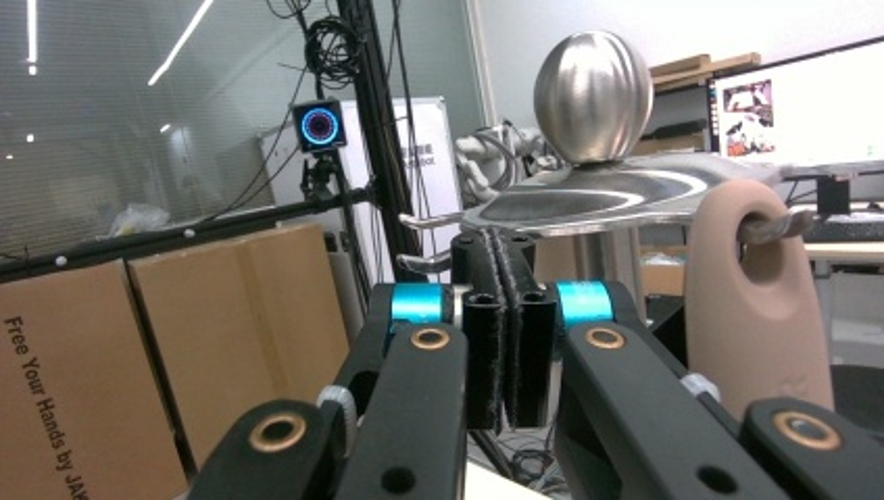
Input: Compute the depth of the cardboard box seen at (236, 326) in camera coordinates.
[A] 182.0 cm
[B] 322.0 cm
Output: [A] 182.0 cm
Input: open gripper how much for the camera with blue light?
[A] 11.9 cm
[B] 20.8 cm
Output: [A] 11.9 cm
